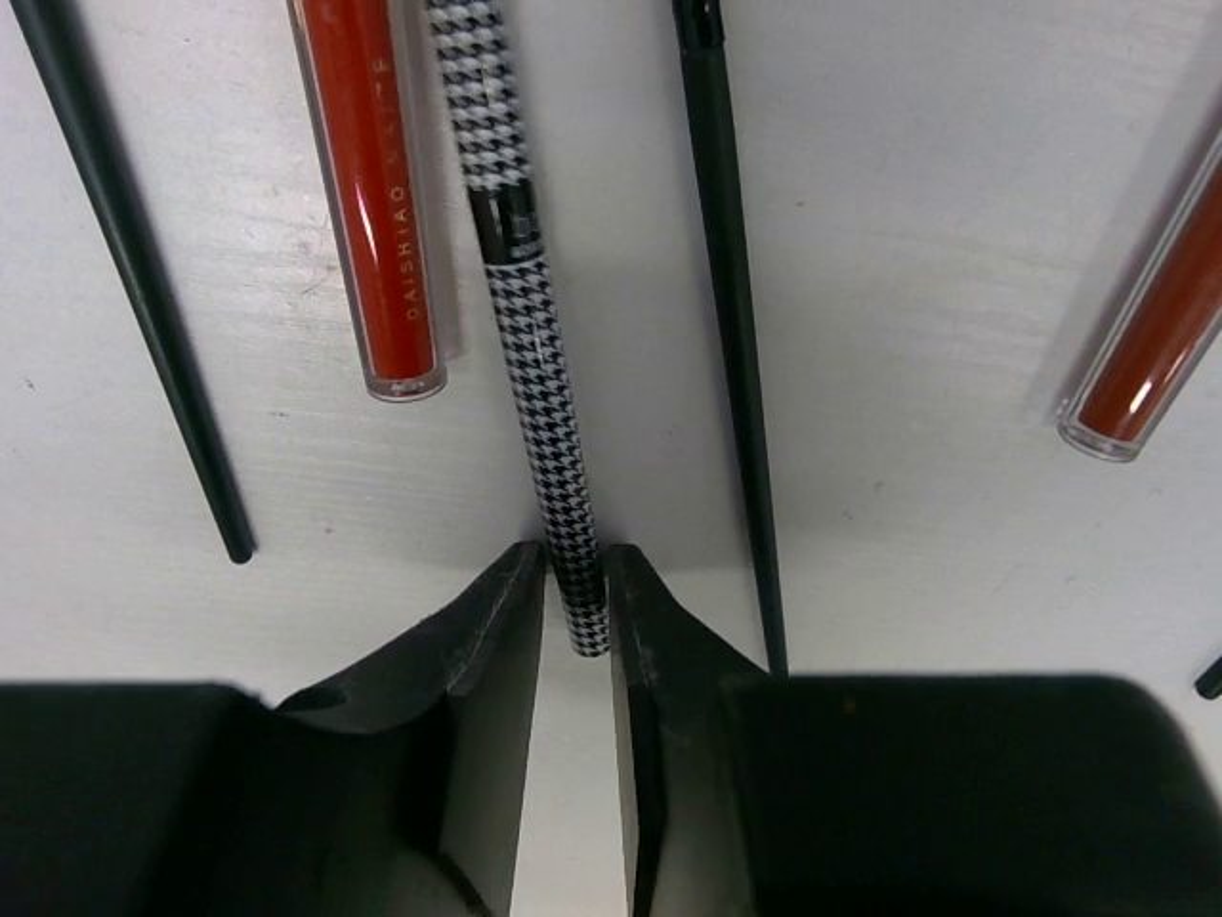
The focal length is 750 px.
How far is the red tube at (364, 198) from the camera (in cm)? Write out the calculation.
Real span ≈ 1.2 cm
Edges: (329, 204), (414, 191)
Apparent span = √((414 - 329)² + (204 - 191)²) = 86 px
Depth = focal length · real span / apparent span = 750 · 1.2 / 86 = 10.5 cm
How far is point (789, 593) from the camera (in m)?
0.15
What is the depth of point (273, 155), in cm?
10.5
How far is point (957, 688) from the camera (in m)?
0.03
